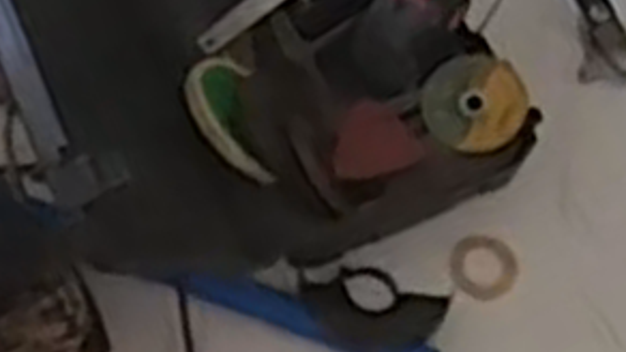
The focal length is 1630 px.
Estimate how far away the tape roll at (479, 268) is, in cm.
141.6
